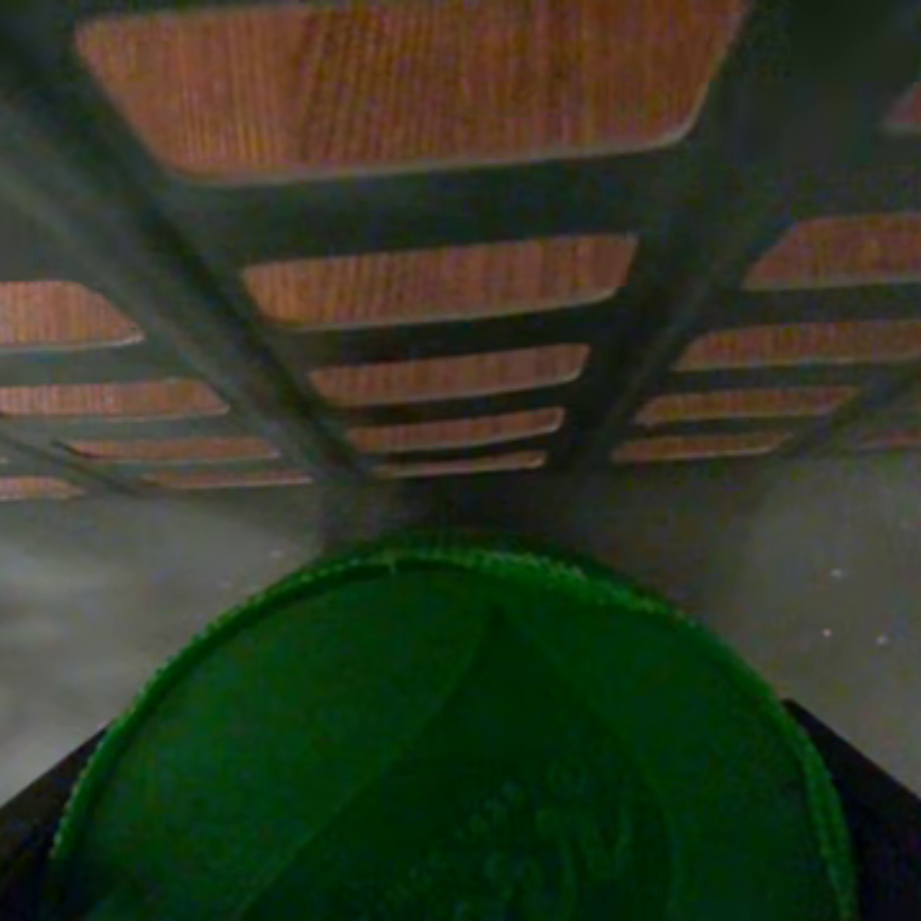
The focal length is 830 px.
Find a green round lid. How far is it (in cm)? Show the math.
Pixel: (451, 743)
Edge pixels: (108, 727), (802, 727)
Span in pixels = 802 − 108 = 694 px
Real span ≈ 5.9 cm
Depth = focal length × real span / span in pixels = 830 × 5.9 / 694 = 7.1 cm
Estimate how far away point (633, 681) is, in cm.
7.1
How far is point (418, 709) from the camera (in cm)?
7.1
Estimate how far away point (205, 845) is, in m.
0.07
